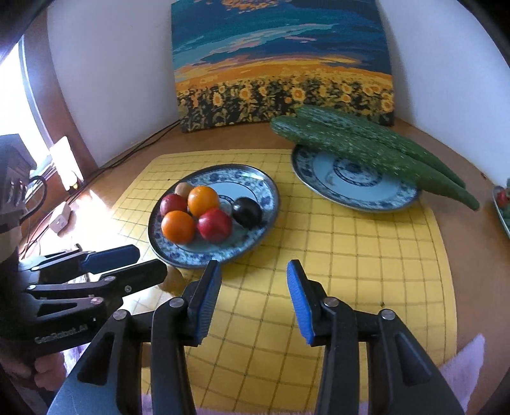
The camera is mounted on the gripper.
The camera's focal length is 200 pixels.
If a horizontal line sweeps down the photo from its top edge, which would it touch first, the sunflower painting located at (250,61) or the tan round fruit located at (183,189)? the sunflower painting
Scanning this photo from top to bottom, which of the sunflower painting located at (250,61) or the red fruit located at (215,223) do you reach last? the red fruit
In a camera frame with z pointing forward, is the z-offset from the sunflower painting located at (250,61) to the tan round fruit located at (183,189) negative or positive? negative
